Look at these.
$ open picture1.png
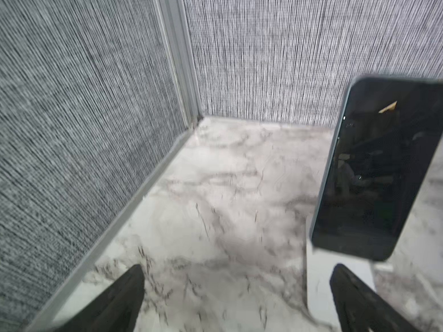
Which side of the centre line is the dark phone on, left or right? right
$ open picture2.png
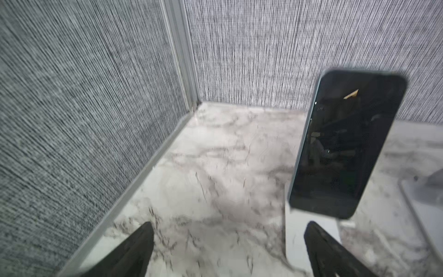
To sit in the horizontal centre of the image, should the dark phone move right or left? left
